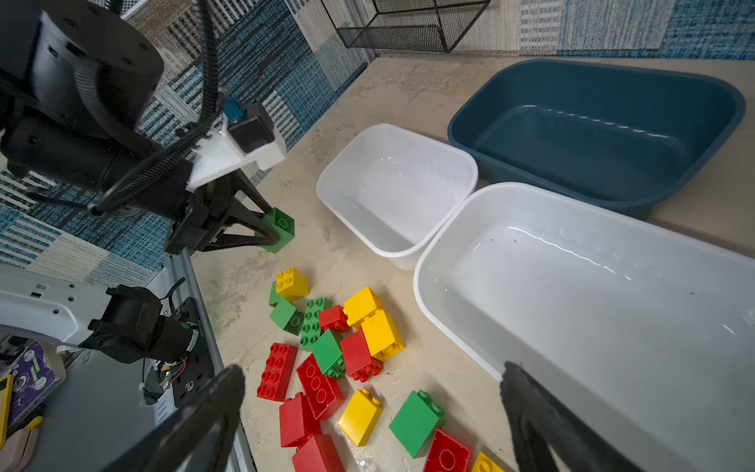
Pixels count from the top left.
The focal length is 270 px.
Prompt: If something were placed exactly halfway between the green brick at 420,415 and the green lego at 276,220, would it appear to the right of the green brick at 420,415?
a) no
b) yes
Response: a

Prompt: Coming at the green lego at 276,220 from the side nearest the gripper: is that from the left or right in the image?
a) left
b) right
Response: b

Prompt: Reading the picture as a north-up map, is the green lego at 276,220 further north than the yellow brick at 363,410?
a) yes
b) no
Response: a

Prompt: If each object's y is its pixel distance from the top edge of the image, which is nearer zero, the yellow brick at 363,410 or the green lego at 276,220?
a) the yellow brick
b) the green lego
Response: b

